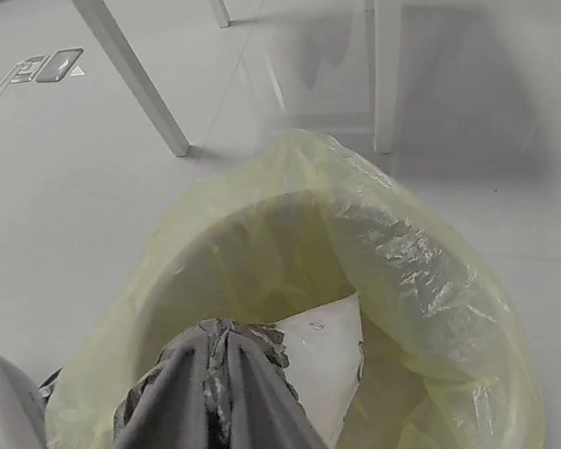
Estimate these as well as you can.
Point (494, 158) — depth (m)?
0.476 m
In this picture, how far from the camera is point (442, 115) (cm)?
52.3 cm
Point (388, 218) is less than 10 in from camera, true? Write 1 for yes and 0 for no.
1
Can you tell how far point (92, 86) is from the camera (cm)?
74.3 cm
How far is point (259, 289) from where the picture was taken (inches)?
11.1 in
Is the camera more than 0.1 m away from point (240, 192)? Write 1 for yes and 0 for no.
1
